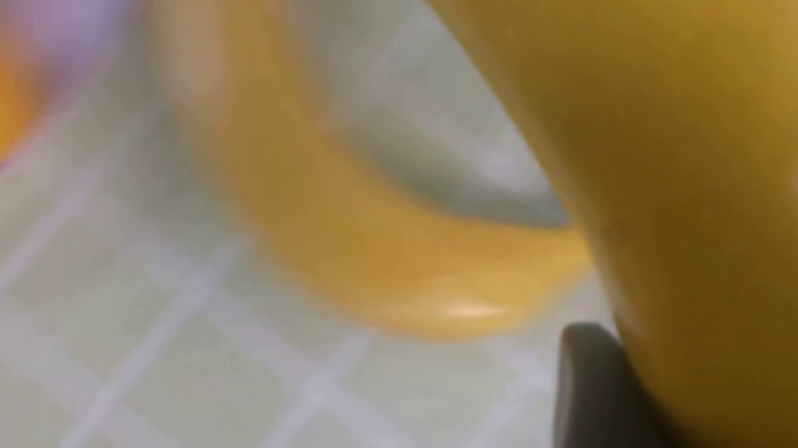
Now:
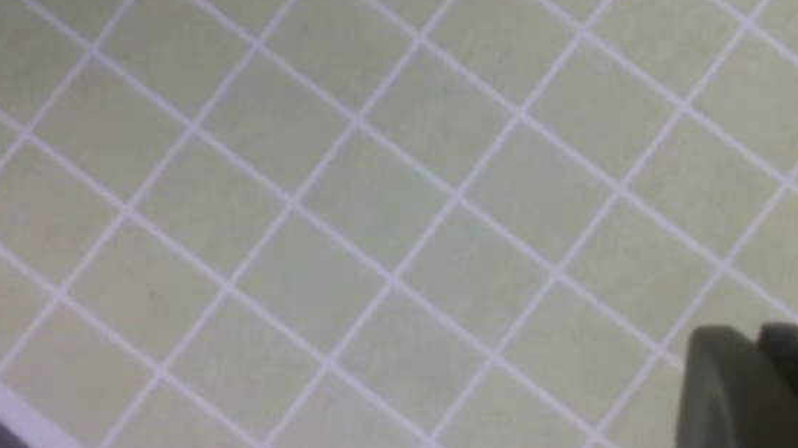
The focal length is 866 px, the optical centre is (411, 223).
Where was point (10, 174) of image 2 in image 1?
out of view
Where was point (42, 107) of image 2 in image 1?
out of view
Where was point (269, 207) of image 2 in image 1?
out of view
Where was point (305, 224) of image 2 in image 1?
out of view
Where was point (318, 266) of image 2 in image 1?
out of view
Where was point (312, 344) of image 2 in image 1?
out of view
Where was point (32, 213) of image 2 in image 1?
out of view
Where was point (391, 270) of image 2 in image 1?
out of view
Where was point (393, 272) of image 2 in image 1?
out of view
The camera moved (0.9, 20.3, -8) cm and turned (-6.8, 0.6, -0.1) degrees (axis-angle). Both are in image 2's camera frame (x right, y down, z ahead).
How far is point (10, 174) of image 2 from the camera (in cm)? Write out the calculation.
Match in image 1: out of view, so can't triangulate
Depth: about 32.2 cm
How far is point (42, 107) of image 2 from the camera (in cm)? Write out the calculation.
Match in image 1: out of view, so can't triangulate
Depth: about 32.4 cm
